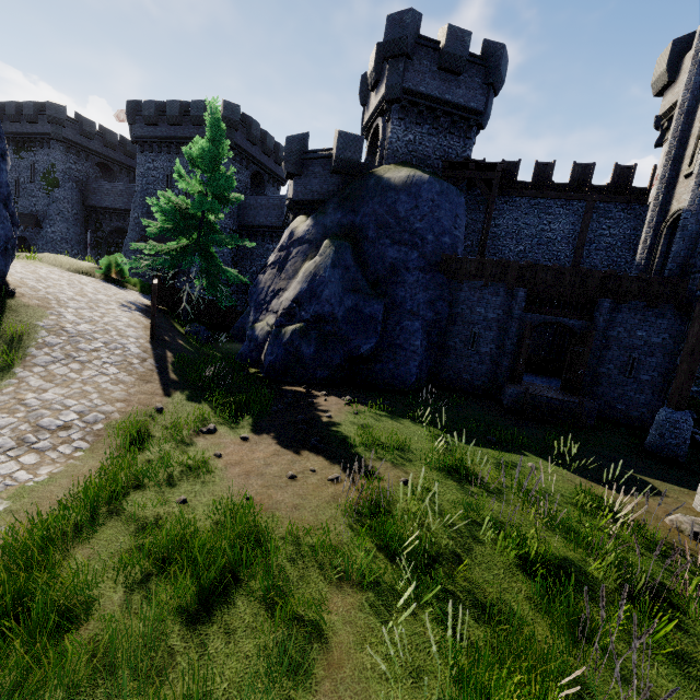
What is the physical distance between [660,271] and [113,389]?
22013mm

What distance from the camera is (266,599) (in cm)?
421

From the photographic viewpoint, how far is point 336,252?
14836 mm

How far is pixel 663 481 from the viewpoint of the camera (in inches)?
350

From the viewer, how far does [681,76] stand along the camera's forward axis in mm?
15992

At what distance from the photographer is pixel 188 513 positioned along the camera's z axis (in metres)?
5.54

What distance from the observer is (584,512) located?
6.90 m

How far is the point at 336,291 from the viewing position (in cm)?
1424

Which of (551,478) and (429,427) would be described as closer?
(551,478)

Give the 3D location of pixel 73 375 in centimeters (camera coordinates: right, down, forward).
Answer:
(-719, 67, 911)

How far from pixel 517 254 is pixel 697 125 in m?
8.54

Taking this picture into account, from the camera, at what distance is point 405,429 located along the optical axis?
993cm

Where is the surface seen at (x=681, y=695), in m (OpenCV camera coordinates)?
(3.63, 3.77, 3.82)

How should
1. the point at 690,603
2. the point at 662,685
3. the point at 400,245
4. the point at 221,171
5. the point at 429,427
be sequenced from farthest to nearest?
the point at 221,171
the point at 400,245
the point at 429,427
the point at 690,603
the point at 662,685

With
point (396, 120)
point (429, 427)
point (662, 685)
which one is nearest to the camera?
point (662, 685)

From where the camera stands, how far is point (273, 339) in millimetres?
14516

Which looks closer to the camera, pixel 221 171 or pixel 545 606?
pixel 545 606

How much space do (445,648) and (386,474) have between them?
3431 mm

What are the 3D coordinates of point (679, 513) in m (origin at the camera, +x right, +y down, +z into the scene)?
(6.54, 3.24, 6.94)

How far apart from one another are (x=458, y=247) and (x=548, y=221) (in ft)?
26.3

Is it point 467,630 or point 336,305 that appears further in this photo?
point 336,305

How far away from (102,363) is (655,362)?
19.3 meters

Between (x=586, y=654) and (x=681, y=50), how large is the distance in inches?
980
